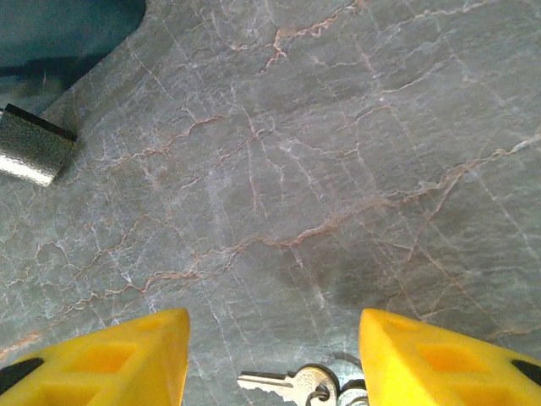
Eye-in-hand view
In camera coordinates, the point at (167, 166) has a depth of 13.9 cm.
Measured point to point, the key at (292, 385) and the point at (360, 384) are 2.5 cm apart.
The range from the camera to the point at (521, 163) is 9.2 cm.
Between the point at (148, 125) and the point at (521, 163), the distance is 13.6 cm.
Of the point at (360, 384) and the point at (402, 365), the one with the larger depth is the point at (360, 384).
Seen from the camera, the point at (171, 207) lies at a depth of 14.0 cm.
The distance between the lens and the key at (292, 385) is 12.1 cm.
